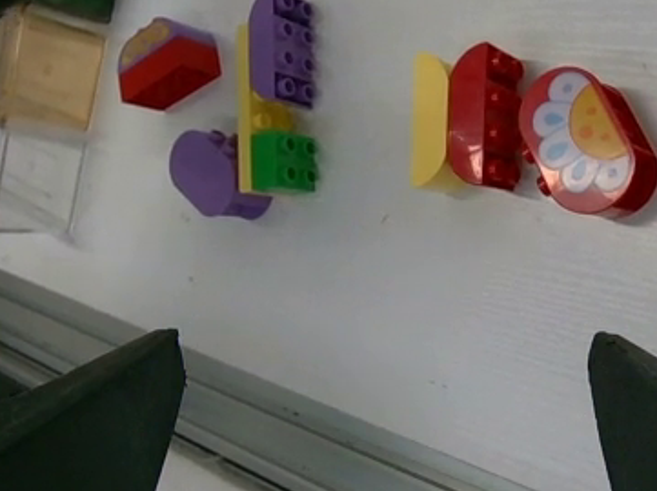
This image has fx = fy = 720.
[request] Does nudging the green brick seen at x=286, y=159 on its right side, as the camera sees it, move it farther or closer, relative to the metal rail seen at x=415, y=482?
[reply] farther
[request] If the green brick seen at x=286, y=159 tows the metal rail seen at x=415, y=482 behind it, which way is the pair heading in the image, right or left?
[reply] left
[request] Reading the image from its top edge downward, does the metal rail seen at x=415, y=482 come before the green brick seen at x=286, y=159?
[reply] no
